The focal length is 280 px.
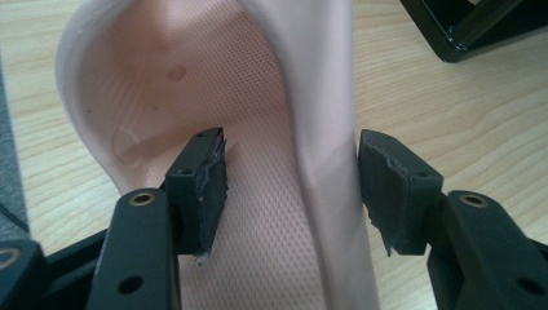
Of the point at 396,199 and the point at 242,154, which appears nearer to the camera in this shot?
the point at 396,199

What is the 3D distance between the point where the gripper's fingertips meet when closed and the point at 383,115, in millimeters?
94

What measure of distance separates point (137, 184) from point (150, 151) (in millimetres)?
17

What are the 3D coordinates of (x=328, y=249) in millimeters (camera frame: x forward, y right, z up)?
(97, 19, -33)

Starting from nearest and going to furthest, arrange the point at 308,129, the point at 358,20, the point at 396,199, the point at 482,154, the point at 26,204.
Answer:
the point at 396,199
the point at 308,129
the point at 26,204
the point at 482,154
the point at 358,20

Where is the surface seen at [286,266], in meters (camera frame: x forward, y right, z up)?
(0.097, 0.004, -0.038)

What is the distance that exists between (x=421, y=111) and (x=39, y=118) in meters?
0.23

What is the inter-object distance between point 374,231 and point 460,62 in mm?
146

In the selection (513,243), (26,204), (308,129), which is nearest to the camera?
(513,243)

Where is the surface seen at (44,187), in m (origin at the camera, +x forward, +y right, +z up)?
(0.137, -0.113, -0.016)

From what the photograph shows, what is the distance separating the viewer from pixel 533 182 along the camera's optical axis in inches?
7.06

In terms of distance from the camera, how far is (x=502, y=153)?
183mm

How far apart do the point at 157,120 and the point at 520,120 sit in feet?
0.78

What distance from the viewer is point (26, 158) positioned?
0.14 metres

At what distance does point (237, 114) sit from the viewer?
0.438 feet

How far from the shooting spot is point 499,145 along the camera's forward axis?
0.18 meters

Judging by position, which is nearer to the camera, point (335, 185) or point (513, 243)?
point (513, 243)

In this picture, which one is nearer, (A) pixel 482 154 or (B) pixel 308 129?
(B) pixel 308 129

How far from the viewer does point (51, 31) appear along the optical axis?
162 mm

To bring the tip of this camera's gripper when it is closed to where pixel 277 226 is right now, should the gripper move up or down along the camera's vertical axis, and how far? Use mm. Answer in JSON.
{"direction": "down", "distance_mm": 24}

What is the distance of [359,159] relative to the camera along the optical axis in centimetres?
10.6

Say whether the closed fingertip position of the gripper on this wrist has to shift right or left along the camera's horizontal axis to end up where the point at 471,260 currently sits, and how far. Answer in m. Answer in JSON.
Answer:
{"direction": "right", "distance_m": 0.030}

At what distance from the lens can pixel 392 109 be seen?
0.18 meters

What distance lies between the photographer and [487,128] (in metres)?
0.19

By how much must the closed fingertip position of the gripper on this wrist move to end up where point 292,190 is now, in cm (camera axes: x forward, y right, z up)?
(-0.8, -0.3, -1.1)

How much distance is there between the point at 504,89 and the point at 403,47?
0.261ft
